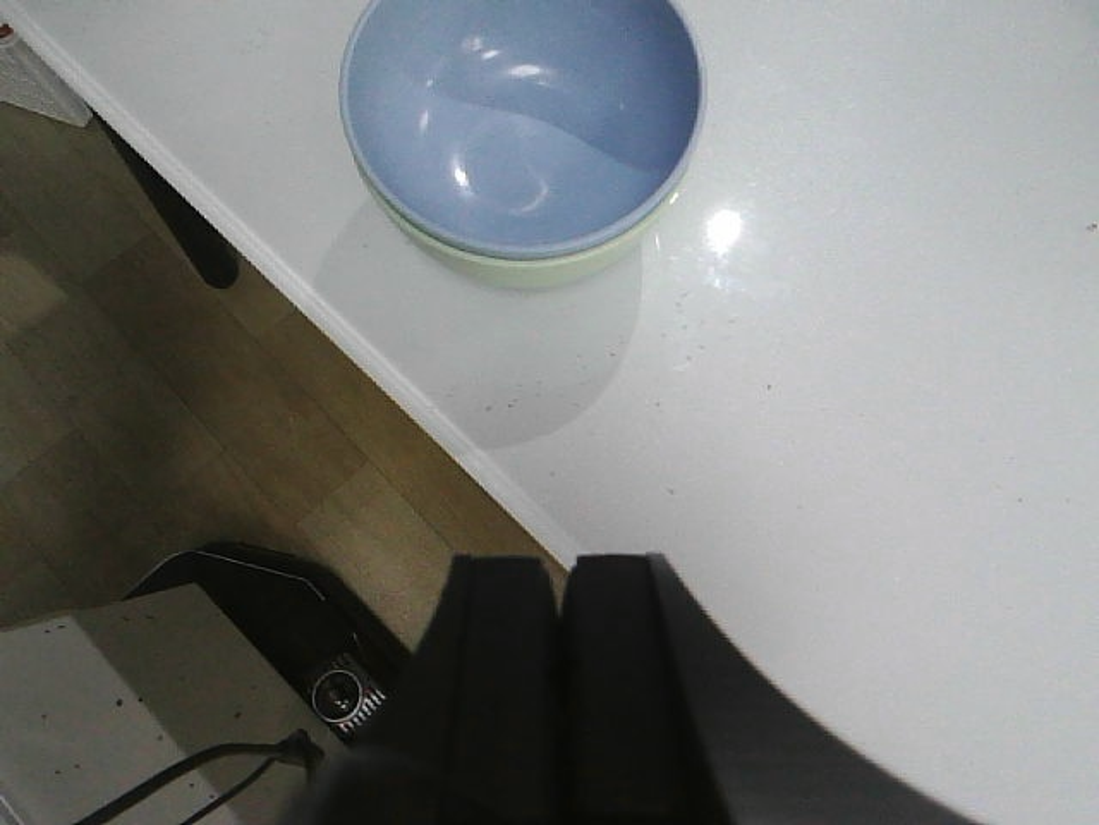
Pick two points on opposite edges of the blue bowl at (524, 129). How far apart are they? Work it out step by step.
Real size ≈ 12.8 cm
Opposite edges: (346, 130), (696, 130)
Size in the image = 696 - 346 = 350 px
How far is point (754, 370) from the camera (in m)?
0.35
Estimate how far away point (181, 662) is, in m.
0.73
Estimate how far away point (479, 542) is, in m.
1.11
